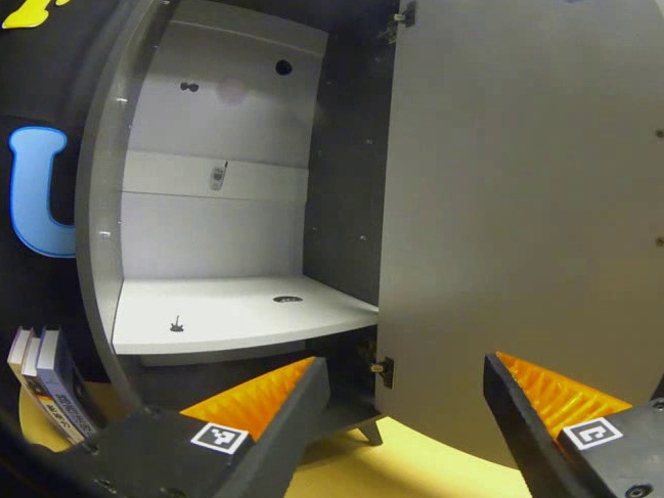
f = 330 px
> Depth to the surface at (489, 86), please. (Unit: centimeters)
26.6 cm.
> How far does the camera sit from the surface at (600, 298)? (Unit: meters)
0.198 m.
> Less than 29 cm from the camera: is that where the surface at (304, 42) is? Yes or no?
No.
